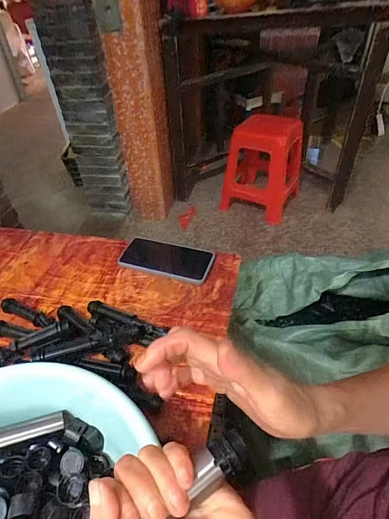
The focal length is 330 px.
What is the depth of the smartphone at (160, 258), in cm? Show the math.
Edge pixels: (123, 251), (210, 270)
True span across the view ≈ 16.0 cm
Apparent span = √((210 - 123)² + (270 - 251)²) = 89 px
Depth = focal length × true span / apparent span = 330 × 16.0 / 89 = 59.3 cm
